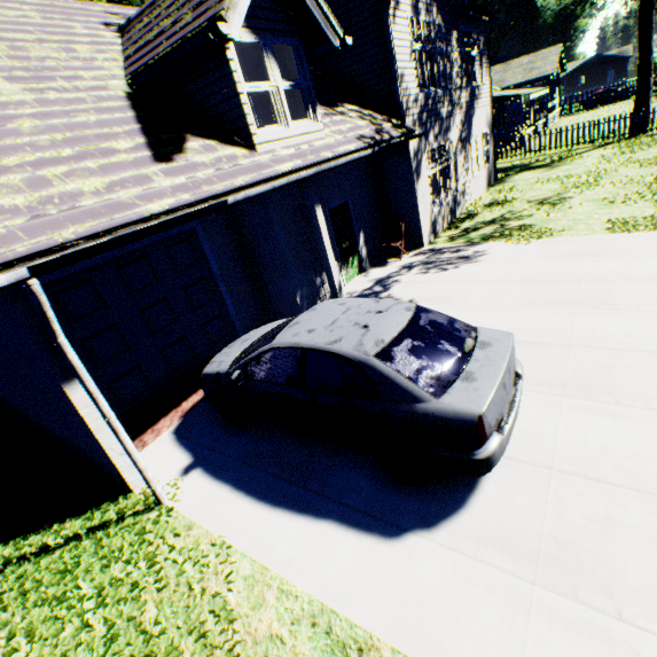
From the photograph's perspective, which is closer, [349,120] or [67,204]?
[67,204]

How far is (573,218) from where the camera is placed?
10.7 meters

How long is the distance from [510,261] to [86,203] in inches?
346

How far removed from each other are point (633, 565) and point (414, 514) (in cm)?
182

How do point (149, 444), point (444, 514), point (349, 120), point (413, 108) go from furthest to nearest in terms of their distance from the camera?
point (413, 108)
point (349, 120)
point (149, 444)
point (444, 514)

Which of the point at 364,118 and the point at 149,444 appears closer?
the point at 149,444

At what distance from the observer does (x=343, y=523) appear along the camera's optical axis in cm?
405

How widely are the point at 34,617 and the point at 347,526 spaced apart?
3425 mm

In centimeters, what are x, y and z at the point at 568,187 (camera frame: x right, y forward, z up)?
(926, 1392, 546)

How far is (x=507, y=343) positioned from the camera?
4.22m

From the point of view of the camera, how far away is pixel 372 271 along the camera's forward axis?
1106 cm

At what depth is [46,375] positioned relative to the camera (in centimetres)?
467

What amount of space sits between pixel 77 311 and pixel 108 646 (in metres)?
4.84

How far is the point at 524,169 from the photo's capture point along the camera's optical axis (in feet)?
63.4

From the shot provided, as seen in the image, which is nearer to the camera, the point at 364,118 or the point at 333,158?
the point at 333,158

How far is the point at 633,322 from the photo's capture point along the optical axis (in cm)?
576

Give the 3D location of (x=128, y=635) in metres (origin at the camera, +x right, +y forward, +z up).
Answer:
(-1.90, 3.60, -2.92)

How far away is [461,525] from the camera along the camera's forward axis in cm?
370

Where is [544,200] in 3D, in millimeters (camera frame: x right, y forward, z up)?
(7902, 13220, 4715)

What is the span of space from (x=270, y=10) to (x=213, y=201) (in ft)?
12.8

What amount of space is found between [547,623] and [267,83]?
27.2 feet

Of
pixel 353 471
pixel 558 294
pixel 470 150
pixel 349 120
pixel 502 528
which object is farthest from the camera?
pixel 470 150

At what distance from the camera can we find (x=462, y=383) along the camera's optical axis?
3767mm
